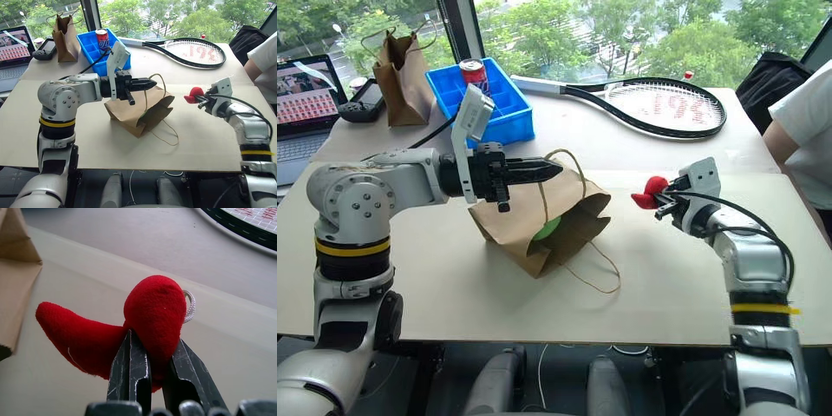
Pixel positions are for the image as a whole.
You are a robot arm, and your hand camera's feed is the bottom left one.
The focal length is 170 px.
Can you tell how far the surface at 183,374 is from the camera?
6 cm
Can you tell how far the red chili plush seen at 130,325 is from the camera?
9 cm
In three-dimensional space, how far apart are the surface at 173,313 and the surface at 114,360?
3 cm
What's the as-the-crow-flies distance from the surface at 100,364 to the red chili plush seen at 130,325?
3 cm
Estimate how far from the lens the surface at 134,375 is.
6 cm
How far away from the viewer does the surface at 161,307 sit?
7 cm
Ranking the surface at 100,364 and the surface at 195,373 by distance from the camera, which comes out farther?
the surface at 100,364
